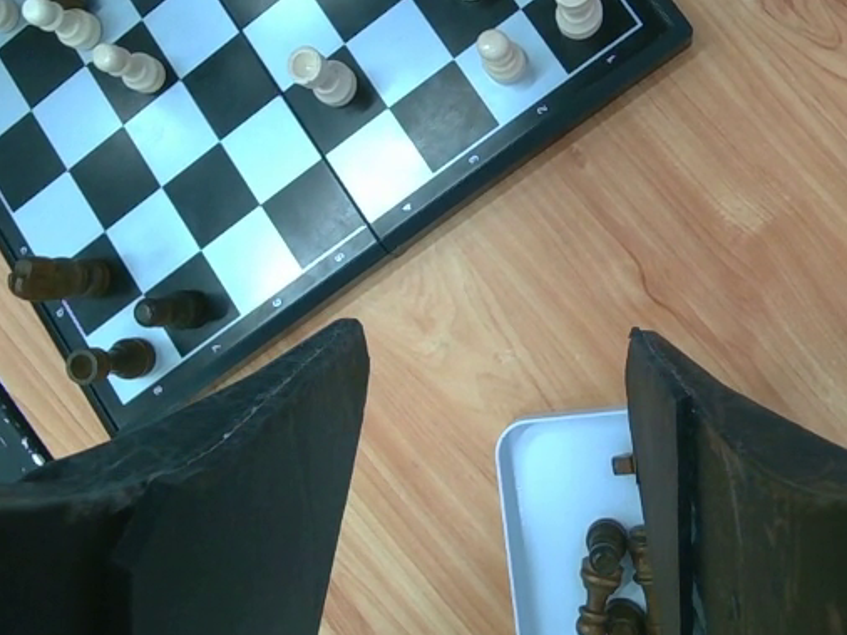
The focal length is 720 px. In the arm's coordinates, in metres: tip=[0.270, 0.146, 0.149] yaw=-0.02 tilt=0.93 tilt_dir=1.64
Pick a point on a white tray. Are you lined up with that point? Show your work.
White tray: pixel (561, 488)
Where the gripper would land if lowered straight down: (550, 317)
Gap right in the picture ≈ 0.003 m
Gap up in the picture ≈ -0.067 m
Picture right, in the arm's axes = (cos(yaw), sin(yaw)) = (cos(-0.02), sin(-0.02)) = (1.000, -0.020)
Picture up, in the arm's axes = (-sin(yaw), cos(yaw)) = (0.020, 1.000)
Move = gap right × picture right + gap up × picture up = 0.003 × (1.000, -0.020) + (-0.067) × (0.020, 1.000) = (0.002, -0.067) m
Target = tip + move = (0.270, 0.146) + (0.002, -0.067) = (0.272, 0.079) m
Distance to move = √(0.002² + (-0.067)²) = 0.067 m
Lined up (within 0.02 m)? 0.067 ≥ 0.02, so no
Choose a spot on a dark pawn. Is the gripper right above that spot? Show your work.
Dark pawn: pixel (128, 362)
Where the gripper would land if lowered straight down: (550, 317)
Gap right in the picture ≈ -0.166 m
Gap up in the picture ≈ -0.016 m
Picture right, in the arm's axes = (cos(yaw), sin(yaw)) = (cos(-0.02), sin(-0.02)) = (1.000, -0.020)
Picture up, in the arm's axes = (-sin(yaw), cos(yaw)) = (0.020, 1.000)
Move = gap right × picture right + gap up × picture up = -0.166 × (1.000, -0.020) + (-0.016) × (0.020, 1.000) = (-0.166, -0.013) m
Target = tip + move = (0.270, 0.146) + (-0.166, -0.013) = (0.104, 0.133) m
Distance to move = √((-0.166)² + (-0.013)²) = 0.167 m
Lined up (within 0.02 m)? 0.167 ≥ 0.02, so no
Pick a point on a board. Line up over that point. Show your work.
Board: pixel (240, 191)
Where the gripper would land if lowered straight down: (550, 317)
Gap right in the picture ≈ -0.123 m
Gap up in the picture ≈ 0.052 m
Picture right, in the arm's axes = (cos(yaw), sin(yaw)) = (cos(-0.02), sin(-0.02)) = (1.000, -0.020)
Picture up, in the arm's axes = (-sin(yaw), cos(yaw)) = (0.020, 1.000)
Move = gap right × picture right + gap up × picture up = -0.123 × (1.000, -0.020) + 0.052 × (0.020, 1.000) = (-0.122, 0.054) m
Target = tip + move = (0.270, 0.146) + (-0.122, 0.054) = (0.148, 0.200) m
Distance to move = √((-0.122)² + 0.054²) = 0.133 m
Lined up to begin with (within 0.02 m)? 0.133 ≥ 0.02, so no
